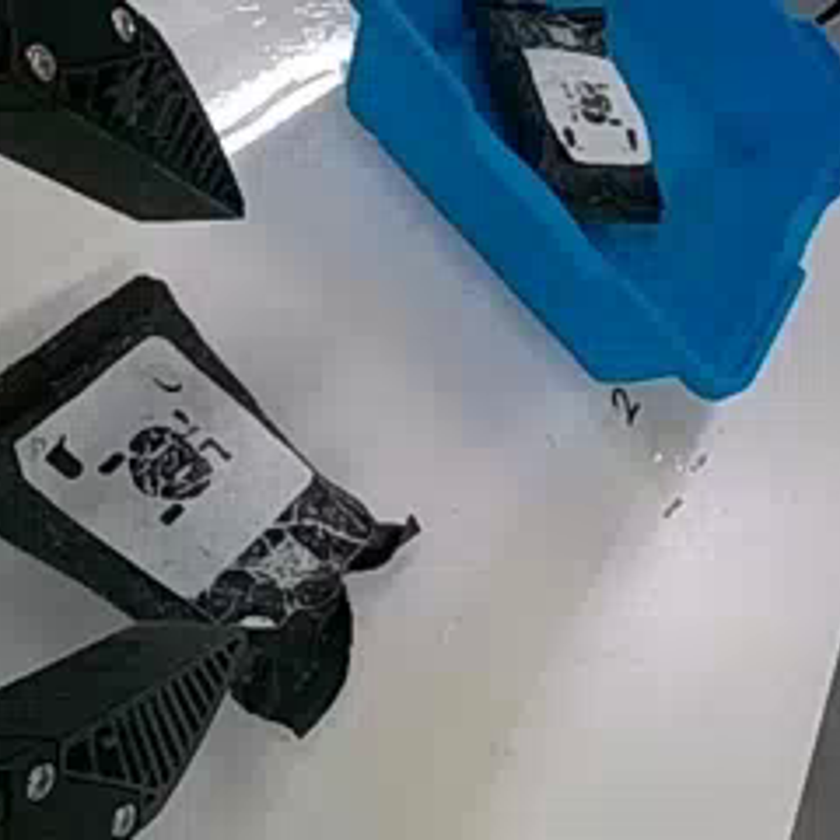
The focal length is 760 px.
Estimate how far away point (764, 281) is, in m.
0.377
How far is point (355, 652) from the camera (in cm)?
27.2
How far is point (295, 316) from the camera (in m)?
0.299
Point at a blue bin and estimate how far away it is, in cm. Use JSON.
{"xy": [624, 302], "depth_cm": 31.0}
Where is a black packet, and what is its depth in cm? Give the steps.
Pixel: (120, 463)
Endpoints: (99, 592), (240, 383)
Size in the image = √((240 - 99)² + (592 - 383)²) = 252 px
Real size ≈ 7.4 cm
Distance = focal length × real size / size in the image = 760 × 7.4 / 252 = 22.3 cm
